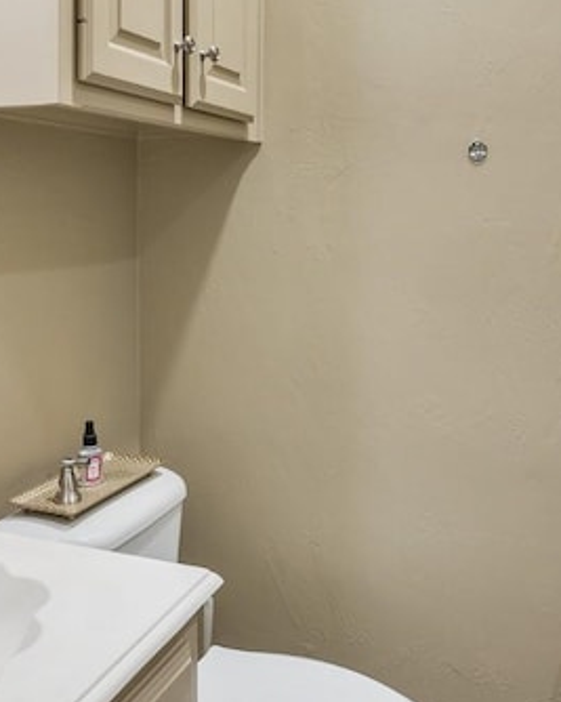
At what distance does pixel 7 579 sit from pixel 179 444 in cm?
98

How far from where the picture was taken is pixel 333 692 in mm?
1587

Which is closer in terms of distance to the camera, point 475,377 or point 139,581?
point 139,581

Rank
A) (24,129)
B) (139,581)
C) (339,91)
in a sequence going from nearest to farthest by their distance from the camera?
1. (139,581)
2. (24,129)
3. (339,91)

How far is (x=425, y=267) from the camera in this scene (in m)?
1.79

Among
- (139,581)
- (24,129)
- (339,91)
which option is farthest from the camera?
(339,91)

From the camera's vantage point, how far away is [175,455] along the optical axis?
80.1 inches

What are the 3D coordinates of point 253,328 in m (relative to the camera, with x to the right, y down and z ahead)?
(-0.06, -0.05, 1.93)

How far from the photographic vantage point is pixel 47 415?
1670mm

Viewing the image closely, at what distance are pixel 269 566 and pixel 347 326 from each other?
1.87 ft

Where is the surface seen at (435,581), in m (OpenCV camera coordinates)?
(0.31, 0.46, 1.87)

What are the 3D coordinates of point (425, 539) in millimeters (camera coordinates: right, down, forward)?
(288, 377, 1863)

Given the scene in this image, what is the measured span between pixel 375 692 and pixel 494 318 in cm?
72

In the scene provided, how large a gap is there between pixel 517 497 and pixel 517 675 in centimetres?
36

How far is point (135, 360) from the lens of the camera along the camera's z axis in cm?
202

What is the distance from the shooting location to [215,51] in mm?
1561

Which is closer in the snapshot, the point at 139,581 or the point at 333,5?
the point at 139,581

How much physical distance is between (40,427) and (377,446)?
2.28 feet

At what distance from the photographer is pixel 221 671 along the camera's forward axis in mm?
1625

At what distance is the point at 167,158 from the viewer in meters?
1.94

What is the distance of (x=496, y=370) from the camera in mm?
1770

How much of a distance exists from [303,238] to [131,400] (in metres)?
0.55
